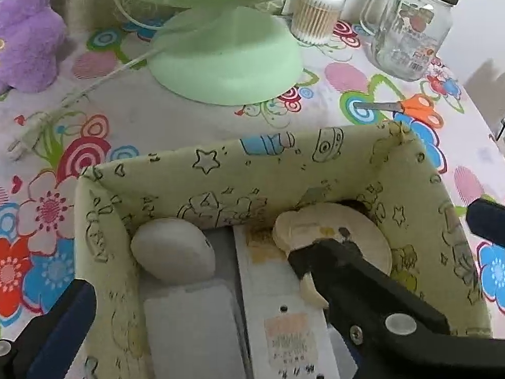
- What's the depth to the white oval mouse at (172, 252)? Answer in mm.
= 176
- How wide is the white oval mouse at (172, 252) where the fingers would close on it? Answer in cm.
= 4.7
